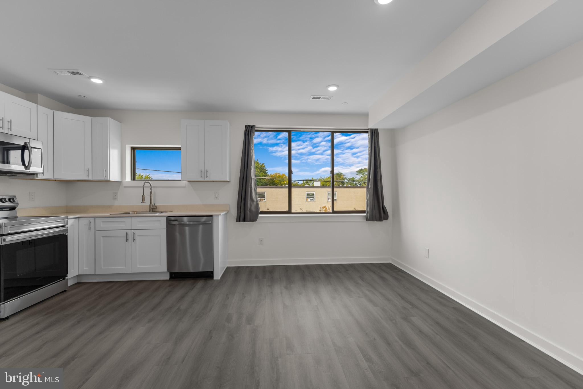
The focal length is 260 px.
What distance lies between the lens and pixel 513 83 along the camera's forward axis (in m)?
2.25

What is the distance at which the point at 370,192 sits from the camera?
439cm

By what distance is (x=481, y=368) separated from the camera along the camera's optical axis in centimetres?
179

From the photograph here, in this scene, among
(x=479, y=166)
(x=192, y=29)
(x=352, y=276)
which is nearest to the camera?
(x=192, y=29)

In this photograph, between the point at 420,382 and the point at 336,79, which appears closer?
the point at 420,382

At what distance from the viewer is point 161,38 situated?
225 cm

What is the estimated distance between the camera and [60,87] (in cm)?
329

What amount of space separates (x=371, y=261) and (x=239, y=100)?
3380mm

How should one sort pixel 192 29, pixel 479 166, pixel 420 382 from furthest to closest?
pixel 479 166 → pixel 192 29 → pixel 420 382

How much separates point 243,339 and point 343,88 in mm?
2989

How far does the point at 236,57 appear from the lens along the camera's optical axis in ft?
8.45

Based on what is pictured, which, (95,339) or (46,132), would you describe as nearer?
(95,339)

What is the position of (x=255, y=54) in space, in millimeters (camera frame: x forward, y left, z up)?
(2520, 344, 1344)

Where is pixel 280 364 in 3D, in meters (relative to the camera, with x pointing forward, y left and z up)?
(1.84, 0.08, -1.20)

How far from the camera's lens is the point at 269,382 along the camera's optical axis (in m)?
1.65

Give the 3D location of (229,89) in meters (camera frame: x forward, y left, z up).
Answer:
(3.38, 0.81, 1.35)

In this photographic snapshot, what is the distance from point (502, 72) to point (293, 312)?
2881 millimetres

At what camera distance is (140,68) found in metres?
2.78

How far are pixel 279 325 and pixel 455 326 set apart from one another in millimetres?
1594

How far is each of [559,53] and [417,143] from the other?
1.91 m

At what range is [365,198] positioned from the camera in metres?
4.77

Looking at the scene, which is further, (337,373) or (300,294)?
(300,294)

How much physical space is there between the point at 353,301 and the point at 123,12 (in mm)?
3334
